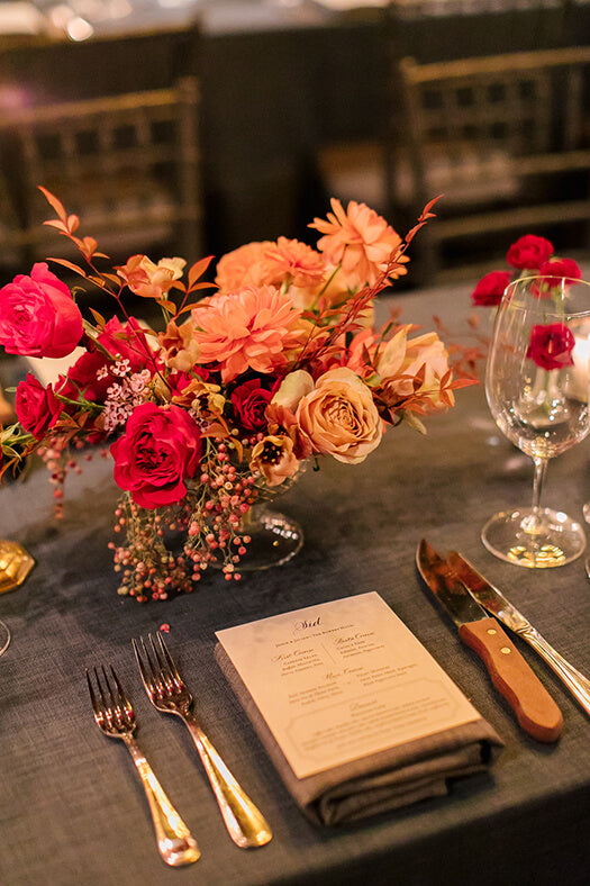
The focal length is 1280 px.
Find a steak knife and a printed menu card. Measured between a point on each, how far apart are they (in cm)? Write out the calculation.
Steak knife: at (492, 649), depth: about 83.5 cm
Printed menu card: at (343, 681), depth: about 80.9 cm
Gap across the image: about 10.0 cm
Depth gap = 83.5 - 80.9 = 2.6 cm
Total distance = sqrt(gap across the image^2 + depth gap^2) = sqrt(10.0^2 + 2.6^2) = 10.3 cm
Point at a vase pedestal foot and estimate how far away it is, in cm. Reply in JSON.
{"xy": [268, 540], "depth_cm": 97.5}
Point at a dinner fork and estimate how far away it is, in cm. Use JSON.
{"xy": [212, 762], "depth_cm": 77.7}
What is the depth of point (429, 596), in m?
0.914
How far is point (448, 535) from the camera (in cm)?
98.5
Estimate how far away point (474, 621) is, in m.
0.869
